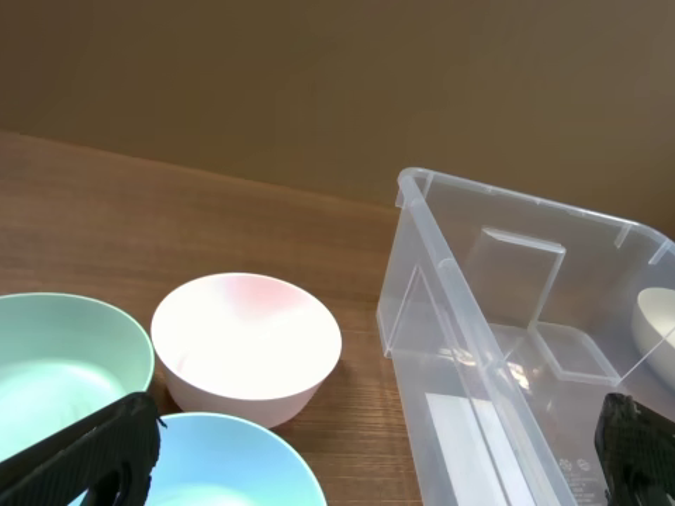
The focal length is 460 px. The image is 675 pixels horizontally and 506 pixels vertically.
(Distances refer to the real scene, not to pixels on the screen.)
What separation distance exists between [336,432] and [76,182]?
0.39 meters

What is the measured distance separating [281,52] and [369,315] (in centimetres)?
32.2

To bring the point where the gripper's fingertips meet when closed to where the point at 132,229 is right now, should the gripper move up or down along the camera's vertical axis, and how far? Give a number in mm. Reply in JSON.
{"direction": "up", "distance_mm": 56}

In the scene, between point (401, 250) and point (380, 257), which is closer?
point (401, 250)

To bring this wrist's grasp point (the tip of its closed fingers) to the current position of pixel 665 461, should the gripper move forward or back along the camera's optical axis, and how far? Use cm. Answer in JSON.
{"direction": "back", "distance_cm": 2.7}

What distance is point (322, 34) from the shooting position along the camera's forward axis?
52.3cm

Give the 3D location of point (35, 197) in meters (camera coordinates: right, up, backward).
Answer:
(-0.285, 0.053, -0.460)

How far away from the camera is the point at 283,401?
0.26 metres

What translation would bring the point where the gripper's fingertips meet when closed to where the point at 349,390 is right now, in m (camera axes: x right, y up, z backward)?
(0.001, -0.068, -0.245)

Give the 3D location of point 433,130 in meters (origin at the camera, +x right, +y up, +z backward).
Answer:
(0.127, 0.161, -0.589)

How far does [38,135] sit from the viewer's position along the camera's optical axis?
56.7 cm

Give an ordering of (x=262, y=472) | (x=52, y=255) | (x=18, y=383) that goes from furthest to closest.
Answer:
1. (x=52, y=255)
2. (x=18, y=383)
3. (x=262, y=472)

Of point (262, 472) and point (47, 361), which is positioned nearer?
point (262, 472)

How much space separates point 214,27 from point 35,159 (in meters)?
0.24

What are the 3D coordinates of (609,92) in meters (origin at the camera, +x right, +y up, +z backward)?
(0.362, 0.215, -0.573)

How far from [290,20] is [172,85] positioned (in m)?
0.15

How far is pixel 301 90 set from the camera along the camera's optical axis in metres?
0.56

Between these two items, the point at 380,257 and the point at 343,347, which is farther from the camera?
the point at 380,257

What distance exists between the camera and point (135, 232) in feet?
1.47

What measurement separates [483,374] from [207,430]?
14.2cm

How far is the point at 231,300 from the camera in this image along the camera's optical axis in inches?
13.59

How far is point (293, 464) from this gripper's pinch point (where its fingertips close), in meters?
0.16

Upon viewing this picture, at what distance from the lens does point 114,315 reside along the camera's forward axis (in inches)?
11.40

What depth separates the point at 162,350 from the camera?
28.0 centimetres

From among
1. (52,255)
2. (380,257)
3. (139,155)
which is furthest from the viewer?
(139,155)

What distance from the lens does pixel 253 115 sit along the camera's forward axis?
568 mm

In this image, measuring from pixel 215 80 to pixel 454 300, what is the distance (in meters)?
0.43
